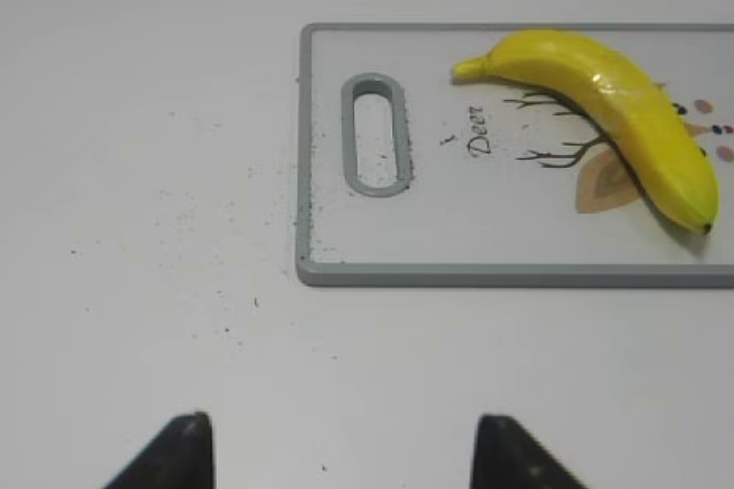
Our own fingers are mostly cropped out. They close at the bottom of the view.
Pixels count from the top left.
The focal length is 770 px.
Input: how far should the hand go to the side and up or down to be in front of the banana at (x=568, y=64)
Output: 0.142 m right, 0.022 m up
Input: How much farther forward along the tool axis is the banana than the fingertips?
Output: approx. 0.387 m
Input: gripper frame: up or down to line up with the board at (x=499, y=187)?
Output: down
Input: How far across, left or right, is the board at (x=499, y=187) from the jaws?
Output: 0.095 m right
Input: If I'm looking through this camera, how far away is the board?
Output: approx. 0.450 m
